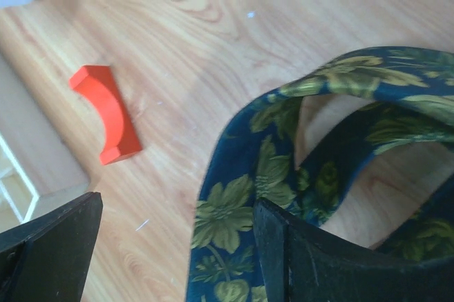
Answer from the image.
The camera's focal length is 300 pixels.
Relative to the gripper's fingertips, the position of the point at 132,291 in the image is lower.
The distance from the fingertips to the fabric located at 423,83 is 10.7 centimetres.
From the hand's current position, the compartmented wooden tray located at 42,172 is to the left.
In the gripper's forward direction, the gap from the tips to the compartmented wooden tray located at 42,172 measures 8.5 centimetres.
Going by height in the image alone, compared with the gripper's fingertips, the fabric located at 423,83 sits higher.
